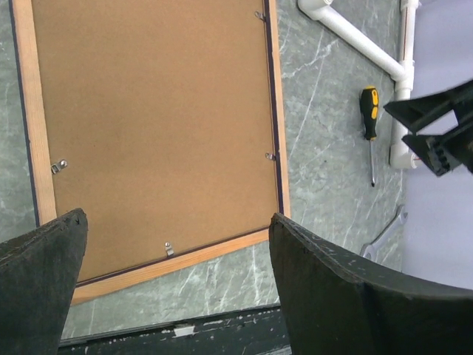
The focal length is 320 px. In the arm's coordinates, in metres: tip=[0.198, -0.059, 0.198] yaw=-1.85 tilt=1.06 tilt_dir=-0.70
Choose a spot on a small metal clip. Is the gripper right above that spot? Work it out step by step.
Small metal clip: at (59, 166)
Going straight down, the gripper lands at: (66, 201)
Error right in the image: about -0.008 m
Error up in the image: about 0.034 m
Image right, in the arm's axes = (cos(yaw), sin(yaw)) = (cos(-1.85), sin(-1.85)) = (-0.276, -0.961)
Image up, in the arm's axes = (-sin(yaw), cos(yaw)) = (0.961, -0.276)
Move = error right * image right + error up * image up = -0.008 * (-0.276, -0.961) + 0.034 * (0.961, -0.276) = (0.035, -0.002) m
Goal = tip + move = (0.198, -0.059) + (0.035, -0.002) = (0.233, -0.061) m
Length of the move = sqrt(0.035^2 + (-0.002)^2) = 0.035 m
Lined up (within 0.02 m)? 0.035 >= 0.02, so no
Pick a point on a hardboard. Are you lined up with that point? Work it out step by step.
Hardboard: at (155, 75)
Going straight down, the gripper lands at: (66, 201)
Error right in the image: about 0.092 m
Error up in the image: about 0.140 m
Image right, in the arm's axes = (cos(yaw), sin(yaw)) = (cos(-1.85), sin(-1.85)) = (-0.276, -0.961)
Image up, in the arm's axes = (-sin(yaw), cos(yaw)) = (0.961, -0.276)
Move = error right * image right + error up * image up = 0.092 * (-0.276, -0.961) + 0.140 * (0.961, -0.276) = (0.109, -0.127) m
Goal = tip + move = (0.198, -0.059) + (0.109, -0.127) = (0.307, -0.186) m
Length of the move = sqrt(0.109^2 + (-0.127)^2) = 0.167 m
Lined up (within 0.02 m)? 0.167 >= 0.02, so no
